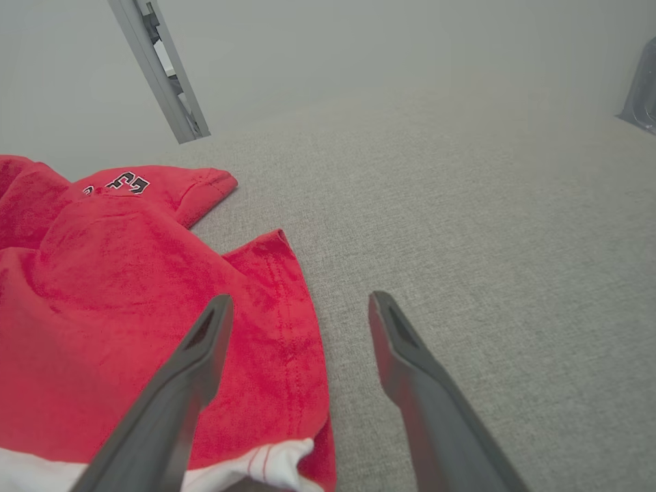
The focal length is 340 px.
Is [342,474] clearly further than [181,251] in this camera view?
No

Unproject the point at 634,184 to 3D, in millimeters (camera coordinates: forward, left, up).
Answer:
(194, -166, 34)

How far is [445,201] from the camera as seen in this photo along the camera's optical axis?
20.9cm

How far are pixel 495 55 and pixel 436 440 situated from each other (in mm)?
819

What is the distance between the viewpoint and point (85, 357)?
0.148 m

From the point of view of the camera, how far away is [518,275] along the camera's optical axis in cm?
16.5

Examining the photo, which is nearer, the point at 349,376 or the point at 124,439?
the point at 124,439

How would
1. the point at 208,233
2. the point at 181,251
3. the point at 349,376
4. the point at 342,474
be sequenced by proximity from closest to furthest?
the point at 342,474 → the point at 349,376 → the point at 181,251 → the point at 208,233

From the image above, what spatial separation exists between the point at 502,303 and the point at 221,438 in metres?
0.133

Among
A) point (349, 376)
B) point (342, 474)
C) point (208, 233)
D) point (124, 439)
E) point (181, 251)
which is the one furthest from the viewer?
point (208, 233)

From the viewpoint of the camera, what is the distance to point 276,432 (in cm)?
13.1

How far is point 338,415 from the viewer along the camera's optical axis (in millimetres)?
134

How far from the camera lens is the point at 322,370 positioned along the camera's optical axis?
142mm

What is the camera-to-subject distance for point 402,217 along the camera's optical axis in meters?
0.206

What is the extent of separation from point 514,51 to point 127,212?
792 mm

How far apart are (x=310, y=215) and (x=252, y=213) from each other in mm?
43

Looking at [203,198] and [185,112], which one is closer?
[203,198]

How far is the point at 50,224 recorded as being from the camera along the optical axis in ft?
0.716

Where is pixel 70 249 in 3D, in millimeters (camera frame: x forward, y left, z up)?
(187, 153, -2)

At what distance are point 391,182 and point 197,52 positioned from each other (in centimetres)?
56.0

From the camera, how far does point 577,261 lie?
0.165 m

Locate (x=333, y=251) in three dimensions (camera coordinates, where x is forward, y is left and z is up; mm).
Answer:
(196, -3, -4)

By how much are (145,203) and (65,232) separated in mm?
50
